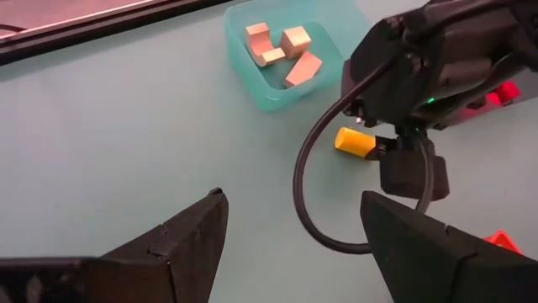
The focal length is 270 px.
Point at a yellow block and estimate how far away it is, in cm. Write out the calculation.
Position in the image: (354, 142)
Endpoints: (351, 153), (359, 132)
Size in the image = √((359 - 351)² + (153 - 132)²) = 22 px
True size ≈ 2.9 cm
Distance = focal length · true size / size in the image = 270 · 2.9 / 22 = 35.6 cm
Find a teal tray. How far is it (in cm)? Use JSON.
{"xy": [334, 22], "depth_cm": 41.2}
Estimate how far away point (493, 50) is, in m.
0.157
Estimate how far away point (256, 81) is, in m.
0.321
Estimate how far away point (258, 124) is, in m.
0.357
